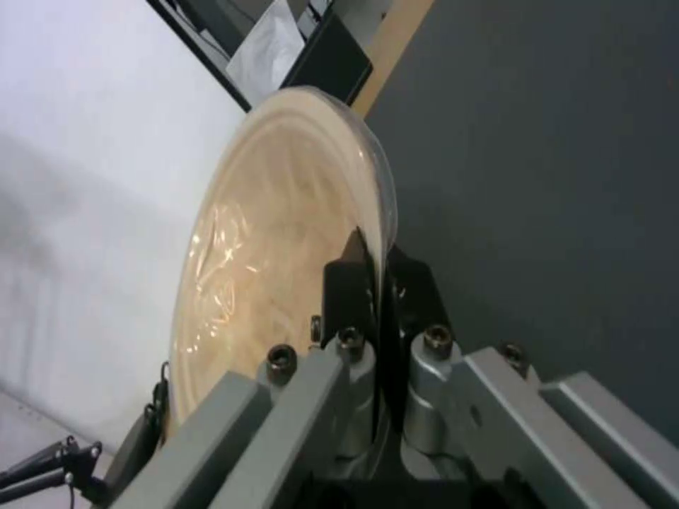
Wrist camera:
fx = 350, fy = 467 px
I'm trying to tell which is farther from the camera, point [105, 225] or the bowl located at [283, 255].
Point [105, 225].
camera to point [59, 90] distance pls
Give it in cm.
53.8 centimeters.
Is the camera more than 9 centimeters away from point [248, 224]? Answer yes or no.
Yes.
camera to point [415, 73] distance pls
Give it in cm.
35.3 centimeters.
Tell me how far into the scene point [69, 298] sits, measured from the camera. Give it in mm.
582 millimeters.
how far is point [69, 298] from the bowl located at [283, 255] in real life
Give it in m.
0.582 meters.
